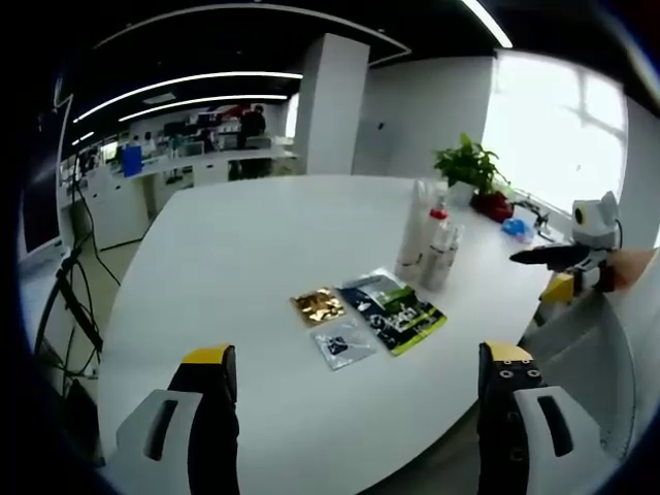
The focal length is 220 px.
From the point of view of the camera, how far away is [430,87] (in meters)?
2.136

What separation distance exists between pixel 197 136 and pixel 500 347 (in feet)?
16.583

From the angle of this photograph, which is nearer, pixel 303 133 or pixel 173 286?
pixel 173 286

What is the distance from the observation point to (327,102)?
7.487ft

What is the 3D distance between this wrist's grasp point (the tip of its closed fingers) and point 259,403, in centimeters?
14.5

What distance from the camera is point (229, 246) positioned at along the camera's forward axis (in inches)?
16.45

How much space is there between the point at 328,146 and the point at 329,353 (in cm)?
288.8

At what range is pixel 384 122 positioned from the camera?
9.508 ft

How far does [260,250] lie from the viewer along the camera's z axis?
424 millimetres

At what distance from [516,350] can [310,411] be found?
0.625 ft

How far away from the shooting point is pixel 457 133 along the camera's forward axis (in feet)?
6.900

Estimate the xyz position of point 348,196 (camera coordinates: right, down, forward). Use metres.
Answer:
(-0.012, -0.228, 0.844)

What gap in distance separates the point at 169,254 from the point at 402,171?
3.035 metres

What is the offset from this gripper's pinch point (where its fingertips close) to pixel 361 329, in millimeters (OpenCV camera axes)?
(17, 51, 158)

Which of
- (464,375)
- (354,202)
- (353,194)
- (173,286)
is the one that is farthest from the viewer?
(353,194)

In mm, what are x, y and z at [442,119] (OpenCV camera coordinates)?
(1150, -1690, 2179)

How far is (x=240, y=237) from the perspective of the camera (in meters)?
0.459

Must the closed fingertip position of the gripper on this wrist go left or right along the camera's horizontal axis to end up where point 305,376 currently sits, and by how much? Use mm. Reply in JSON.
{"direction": "left", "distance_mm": 47}

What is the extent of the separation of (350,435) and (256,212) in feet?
1.979

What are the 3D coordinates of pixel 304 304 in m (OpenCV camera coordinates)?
(-0.068, 0.074, 0.310)

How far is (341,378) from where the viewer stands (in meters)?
0.215

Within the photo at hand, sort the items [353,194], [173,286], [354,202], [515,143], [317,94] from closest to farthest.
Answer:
[173,286] → [354,202] → [353,194] → [515,143] → [317,94]

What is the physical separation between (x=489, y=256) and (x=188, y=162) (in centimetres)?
271.3

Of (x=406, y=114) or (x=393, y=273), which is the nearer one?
(x=393, y=273)

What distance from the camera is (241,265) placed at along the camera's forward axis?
370 mm

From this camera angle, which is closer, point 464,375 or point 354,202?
point 464,375

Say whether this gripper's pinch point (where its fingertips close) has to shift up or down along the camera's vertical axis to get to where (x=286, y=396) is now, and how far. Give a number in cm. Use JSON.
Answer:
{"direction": "down", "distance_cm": 9.7}
